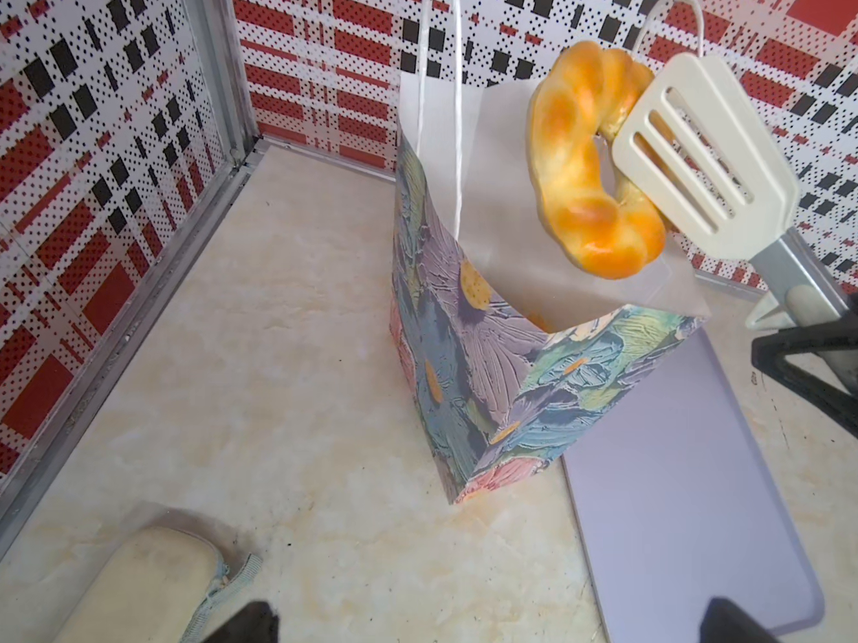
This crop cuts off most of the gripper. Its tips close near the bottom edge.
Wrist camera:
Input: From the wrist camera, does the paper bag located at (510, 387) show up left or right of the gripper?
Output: right
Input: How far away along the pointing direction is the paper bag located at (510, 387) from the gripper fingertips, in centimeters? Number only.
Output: 16.5
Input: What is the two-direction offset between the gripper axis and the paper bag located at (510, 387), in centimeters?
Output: 1.6 to the right, 3.1 down
